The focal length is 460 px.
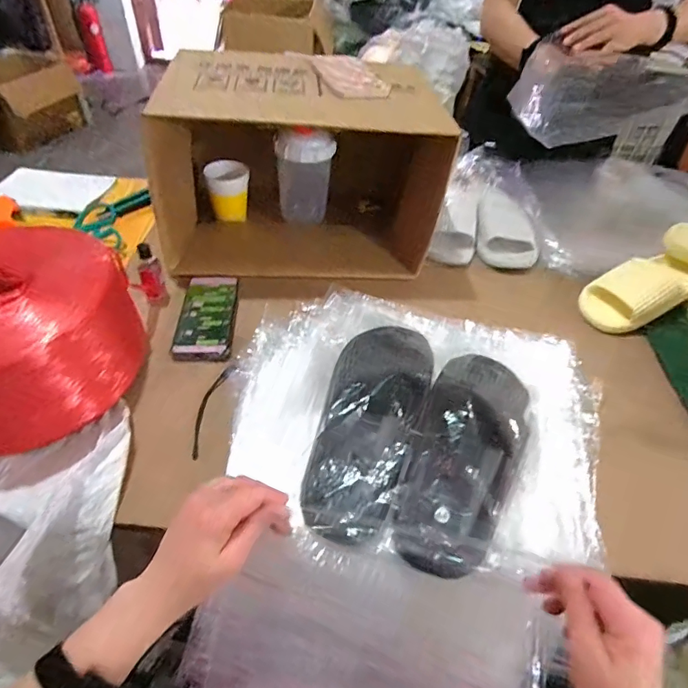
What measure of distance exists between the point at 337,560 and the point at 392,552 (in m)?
0.05

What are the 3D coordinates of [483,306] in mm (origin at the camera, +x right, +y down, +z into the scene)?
(228, -62, 748)

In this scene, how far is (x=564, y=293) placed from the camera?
78.5 centimetres

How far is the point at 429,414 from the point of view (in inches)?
18.43

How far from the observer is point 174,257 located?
726mm

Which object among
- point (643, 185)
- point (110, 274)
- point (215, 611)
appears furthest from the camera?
point (643, 185)

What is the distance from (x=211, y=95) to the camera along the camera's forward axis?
2.032ft

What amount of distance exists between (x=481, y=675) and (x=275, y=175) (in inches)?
29.49

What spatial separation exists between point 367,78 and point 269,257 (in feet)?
1.13

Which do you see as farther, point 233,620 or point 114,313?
point 114,313

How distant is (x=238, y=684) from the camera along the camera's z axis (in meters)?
0.43

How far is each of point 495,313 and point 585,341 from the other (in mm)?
140

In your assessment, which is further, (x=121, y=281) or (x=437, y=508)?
(x=121, y=281)

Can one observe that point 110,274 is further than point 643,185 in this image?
No

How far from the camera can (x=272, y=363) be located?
56.2 centimetres

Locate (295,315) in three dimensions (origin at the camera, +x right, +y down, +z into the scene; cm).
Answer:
(-6.7, -3.9, 62.4)

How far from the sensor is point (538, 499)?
1.622 ft

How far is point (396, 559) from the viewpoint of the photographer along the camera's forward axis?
42.0 cm

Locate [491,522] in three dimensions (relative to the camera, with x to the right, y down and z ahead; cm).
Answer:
(13.8, 16.8, 43.0)

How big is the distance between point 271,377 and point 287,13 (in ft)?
8.09

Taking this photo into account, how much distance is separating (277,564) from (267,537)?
1.11 inches

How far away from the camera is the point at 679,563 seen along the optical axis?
50.4cm

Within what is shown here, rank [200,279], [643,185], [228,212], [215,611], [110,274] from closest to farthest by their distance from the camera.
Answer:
1. [215,611]
2. [110,274]
3. [200,279]
4. [228,212]
5. [643,185]
